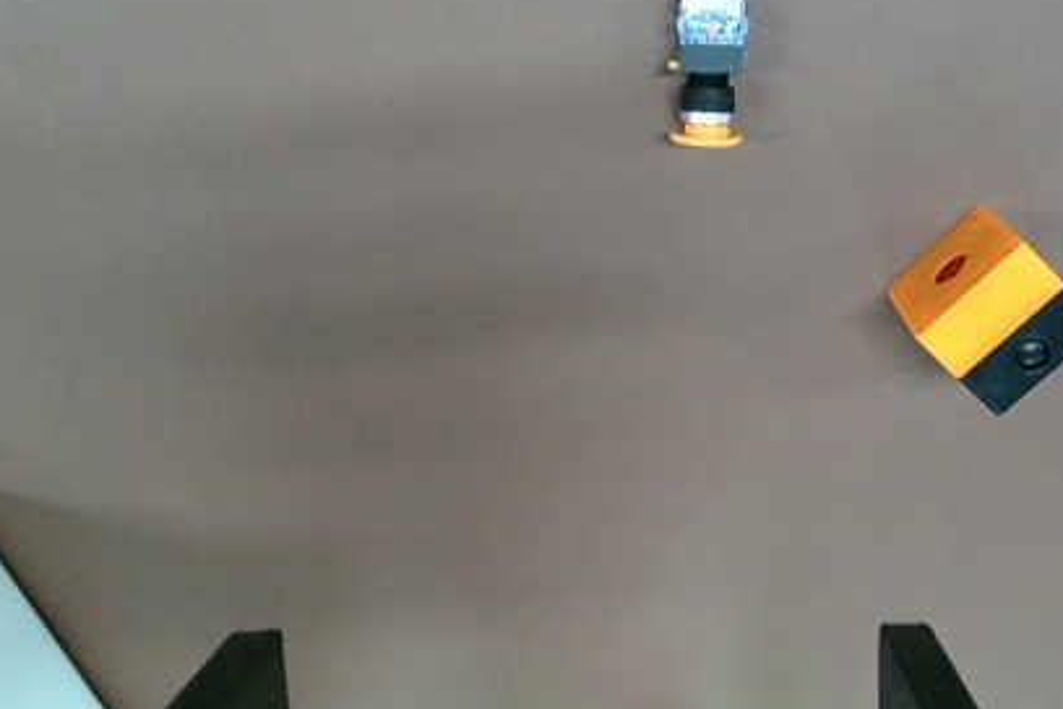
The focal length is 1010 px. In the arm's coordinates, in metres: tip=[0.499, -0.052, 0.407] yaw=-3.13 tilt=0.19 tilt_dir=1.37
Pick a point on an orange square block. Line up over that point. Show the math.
Orange square block: at (991, 303)
Going straight down, the gripper lands at: (651, 160)
Gap right in the picture ~ 0.170 m
Gap up in the picture ~ -0.059 m
Picture right, in the arm's axes = (cos(yaw), sin(yaw)) = (cos(-3.13), sin(-3.13)) = (-1.000, -0.012)
Picture up, in the arm's axes = (-sin(yaw), cos(yaw)) = (0.012, -1.000)
Move = gap right * picture right + gap up * picture up = 0.170 * (-1.000, -0.012) + (-0.059) * (0.012, -1.000) = (-0.171, 0.057) m
New position = tip + move = (0.499, -0.052) + (-0.171, 0.057) = (0.328, 0.005) m
Length of the move = sqrt((-0.171)**2 + 0.057**2) = 0.180 m
Already lined up (within 0.02 m)? 0.180 >= 0.02, so no
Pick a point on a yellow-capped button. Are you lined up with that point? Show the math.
Yellow-capped button: at (709, 63)
Going straight down, the gripper lands at: (651, 160)
Gap right in the picture ~ 0.032 m
Gap up in the picture ~ 0.055 m
Picture right, in the arm's axes = (cos(yaw), sin(yaw)) = (cos(-3.13), sin(-3.13)) = (-1.000, -0.012)
Picture up, in the arm's axes = (-sin(yaw), cos(yaw)) = (0.012, -1.000)
Move = gap right * picture right + gap up * picture up = 0.032 * (-1.000, -0.012) + 0.055 * (0.012, -1.000) = (-0.031, -0.055) m
New position = tip + move = (0.499, -0.052) + (-0.031, -0.055) = (0.468, -0.107) m
Length of the move = sqrt((-0.031)**2 + (-0.055)**2) = 0.063 m
Lined up (within 0.02 m)? 0.063 >= 0.02, so no
